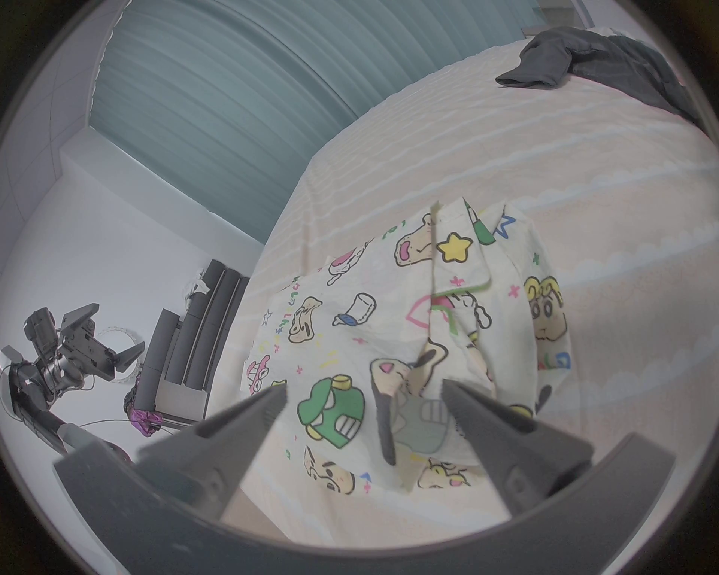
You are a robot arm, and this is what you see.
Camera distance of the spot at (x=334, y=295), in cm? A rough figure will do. about 16 cm
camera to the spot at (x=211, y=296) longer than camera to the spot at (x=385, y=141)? yes
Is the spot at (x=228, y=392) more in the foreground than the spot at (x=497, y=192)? no
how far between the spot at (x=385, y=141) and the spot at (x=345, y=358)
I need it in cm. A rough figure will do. about 51 cm
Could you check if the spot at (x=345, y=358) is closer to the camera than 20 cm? yes
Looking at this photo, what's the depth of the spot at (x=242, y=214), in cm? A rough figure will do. about 175 cm
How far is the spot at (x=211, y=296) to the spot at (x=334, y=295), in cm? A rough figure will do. about 194 cm
